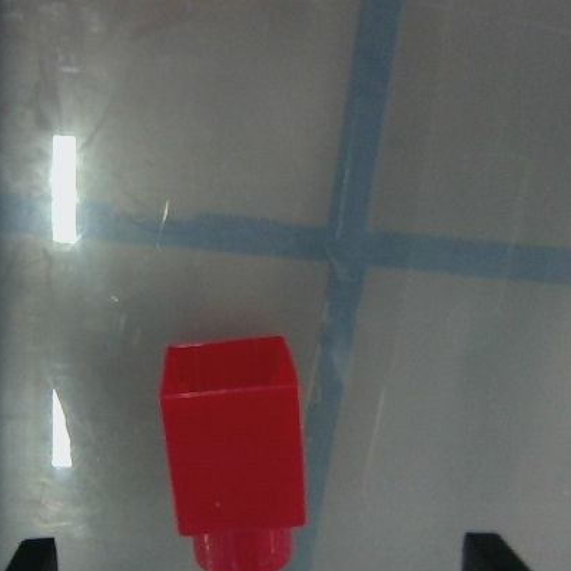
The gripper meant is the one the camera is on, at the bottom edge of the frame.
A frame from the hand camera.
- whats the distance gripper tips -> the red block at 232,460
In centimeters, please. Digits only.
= 2.8
